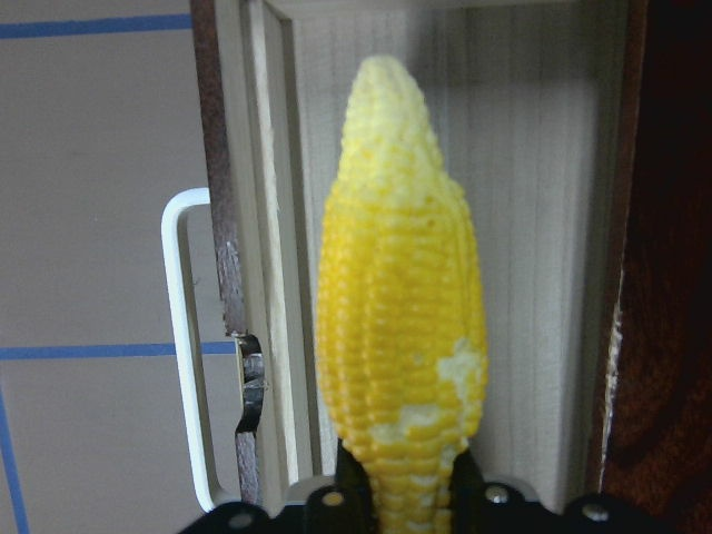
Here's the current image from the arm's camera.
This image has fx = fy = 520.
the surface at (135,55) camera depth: 355 millimeters
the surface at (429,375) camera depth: 113 millimeters
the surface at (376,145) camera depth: 118 millimeters
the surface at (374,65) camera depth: 123 millimeters
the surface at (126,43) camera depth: 354 millimeters
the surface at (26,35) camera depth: 354 millimeters
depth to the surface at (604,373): 187 millimeters
